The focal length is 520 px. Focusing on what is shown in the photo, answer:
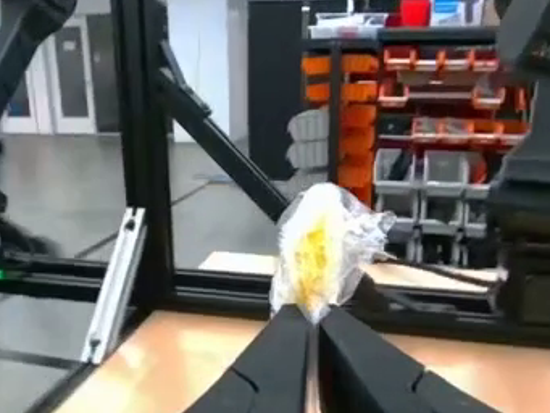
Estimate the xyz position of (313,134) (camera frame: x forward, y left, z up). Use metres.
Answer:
(2.527, -0.181, 0.339)

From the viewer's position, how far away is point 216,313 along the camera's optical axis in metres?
0.51

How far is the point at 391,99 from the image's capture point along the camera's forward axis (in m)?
2.12

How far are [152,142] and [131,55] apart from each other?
0.08 meters

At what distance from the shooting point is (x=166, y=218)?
20.00 inches

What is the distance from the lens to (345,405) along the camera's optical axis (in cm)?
7.8

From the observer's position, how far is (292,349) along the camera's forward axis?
3.17 inches

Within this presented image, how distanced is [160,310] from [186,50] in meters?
4.57

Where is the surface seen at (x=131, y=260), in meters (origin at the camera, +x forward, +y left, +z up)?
(0.475, 0.133, -0.050)

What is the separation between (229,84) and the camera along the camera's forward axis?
4751 mm

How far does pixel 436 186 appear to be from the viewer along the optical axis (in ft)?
6.68

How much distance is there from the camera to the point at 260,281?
0.55 m

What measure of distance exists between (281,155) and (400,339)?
10.485 feet

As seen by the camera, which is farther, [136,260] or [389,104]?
[389,104]

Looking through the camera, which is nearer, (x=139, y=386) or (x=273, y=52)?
(x=139, y=386)

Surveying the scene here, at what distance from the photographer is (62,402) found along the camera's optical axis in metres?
0.37

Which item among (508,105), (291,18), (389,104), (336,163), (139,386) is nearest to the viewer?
(139,386)

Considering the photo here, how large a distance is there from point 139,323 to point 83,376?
0.10 meters

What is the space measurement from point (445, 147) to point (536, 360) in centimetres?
174.3

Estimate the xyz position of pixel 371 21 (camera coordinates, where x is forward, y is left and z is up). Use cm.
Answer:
(237.4, -42.5, 81.5)

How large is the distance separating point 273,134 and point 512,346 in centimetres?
323.9

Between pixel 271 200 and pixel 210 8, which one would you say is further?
pixel 210 8

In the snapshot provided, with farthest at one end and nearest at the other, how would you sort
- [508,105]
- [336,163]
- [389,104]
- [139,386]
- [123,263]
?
[336,163] > [389,104] > [508,105] > [123,263] > [139,386]
